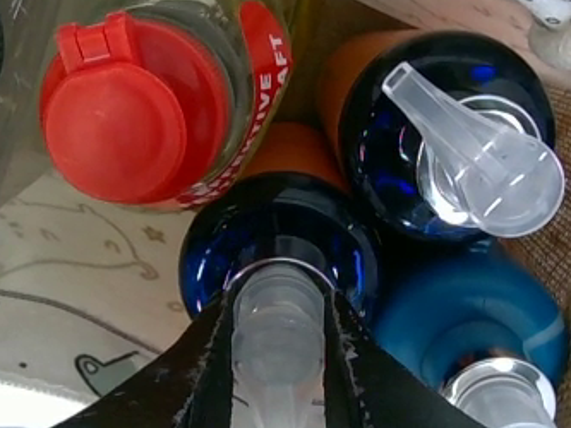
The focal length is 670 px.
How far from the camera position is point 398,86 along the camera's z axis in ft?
0.421

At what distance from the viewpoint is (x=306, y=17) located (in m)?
0.284

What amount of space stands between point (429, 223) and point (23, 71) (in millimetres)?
98

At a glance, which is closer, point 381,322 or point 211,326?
point 211,326

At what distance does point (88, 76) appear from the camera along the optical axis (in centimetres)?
9.6

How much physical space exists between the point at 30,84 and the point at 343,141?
7.6 cm

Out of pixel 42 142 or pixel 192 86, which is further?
pixel 42 142

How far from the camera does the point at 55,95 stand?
3.83 inches

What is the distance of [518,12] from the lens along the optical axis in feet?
0.518

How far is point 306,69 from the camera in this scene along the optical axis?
0.288 meters

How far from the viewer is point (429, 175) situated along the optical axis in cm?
13.2

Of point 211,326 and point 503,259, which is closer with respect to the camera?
point 211,326

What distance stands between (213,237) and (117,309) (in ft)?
0.192

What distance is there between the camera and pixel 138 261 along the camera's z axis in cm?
24.3

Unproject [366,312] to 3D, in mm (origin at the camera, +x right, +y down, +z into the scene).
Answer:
(21, 25, 171)

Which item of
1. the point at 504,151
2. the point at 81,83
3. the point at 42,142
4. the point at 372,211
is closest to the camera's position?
the point at 81,83

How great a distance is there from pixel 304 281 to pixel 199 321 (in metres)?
0.029

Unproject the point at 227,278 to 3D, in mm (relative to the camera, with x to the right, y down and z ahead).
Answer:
(-14, 16, 164)

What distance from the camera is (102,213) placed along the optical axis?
0.257 metres

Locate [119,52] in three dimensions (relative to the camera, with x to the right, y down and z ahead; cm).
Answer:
(-2.4, -2.4, 9.8)

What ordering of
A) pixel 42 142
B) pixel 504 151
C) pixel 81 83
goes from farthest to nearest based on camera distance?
pixel 42 142
pixel 504 151
pixel 81 83

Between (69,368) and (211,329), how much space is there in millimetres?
78

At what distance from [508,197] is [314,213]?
57 millimetres
